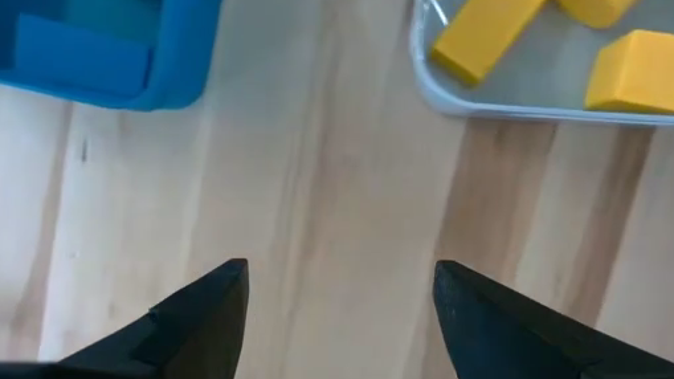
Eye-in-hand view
Tell me if the point at 440,353 is nearer to the camera than 50 cm. Answer yes or no. Yes
How far away does the point at 262,111 sit from the point where this was shot (centimeters)? Digits only. 23.5
What depth does the camera see the point at 483,281 at (centimeters)? Digits only. 9.4
Which is the more distant of the point at 653,44 and the point at 102,115? point at 102,115
What's the depth of the point at 199,211 in this frame (centimeters)? Digits only. 24.2
How far is the point at 192,39 from me, looking through this camera (centimeters)? Digits only. 20.5
